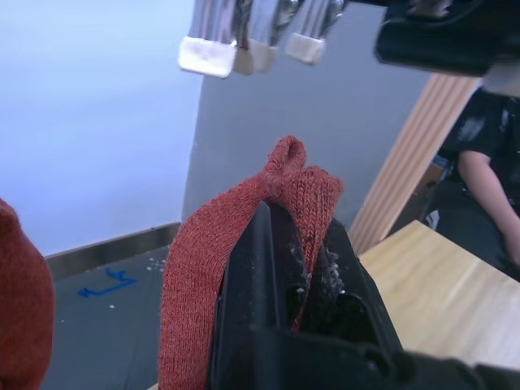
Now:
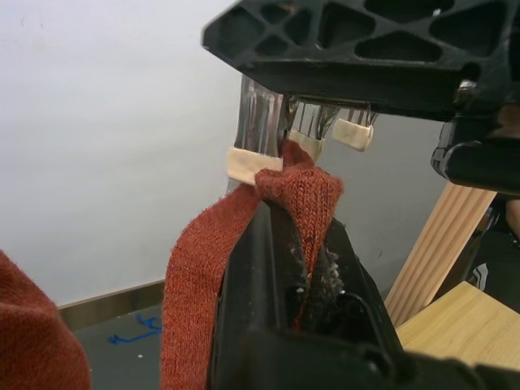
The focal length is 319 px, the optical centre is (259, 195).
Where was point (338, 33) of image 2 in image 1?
moved
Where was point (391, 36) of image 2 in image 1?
moved
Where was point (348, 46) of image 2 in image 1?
moved
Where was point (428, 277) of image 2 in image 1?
[384, 217]
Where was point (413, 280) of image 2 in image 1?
[371, 221]
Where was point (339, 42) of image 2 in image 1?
moved
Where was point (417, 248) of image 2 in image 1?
[375, 190]
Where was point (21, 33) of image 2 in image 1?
out of view
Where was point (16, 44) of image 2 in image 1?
out of view
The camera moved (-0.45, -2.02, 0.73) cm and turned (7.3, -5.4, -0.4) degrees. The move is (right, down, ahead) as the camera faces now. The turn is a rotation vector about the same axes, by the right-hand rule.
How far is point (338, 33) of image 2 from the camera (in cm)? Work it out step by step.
Same point in image 1: it moved, so can't triangulate
Depth by eye ≈ 6.2 cm
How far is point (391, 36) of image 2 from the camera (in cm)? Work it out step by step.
Same point in image 1: it moved, so can't triangulate
Depth by eye ≈ 5.9 cm
